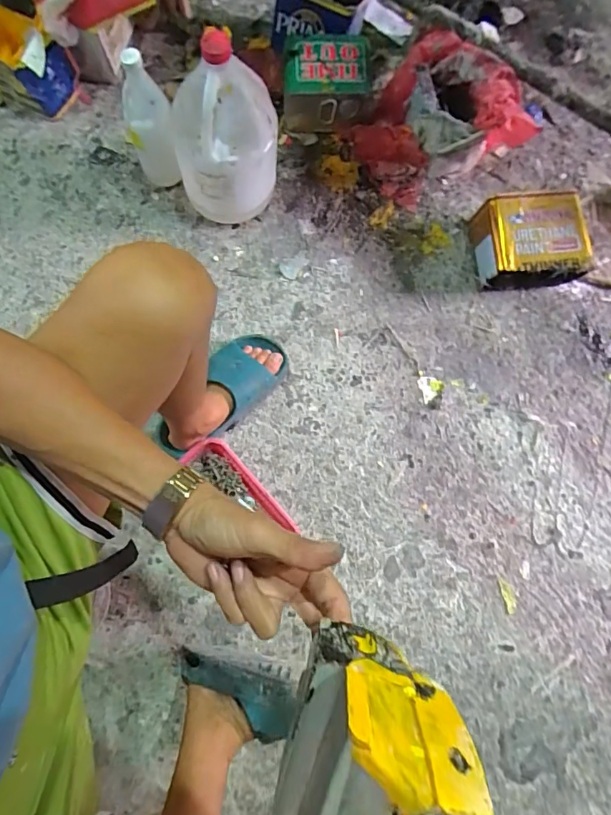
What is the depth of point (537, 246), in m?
0.803
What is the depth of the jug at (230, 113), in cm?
74.7
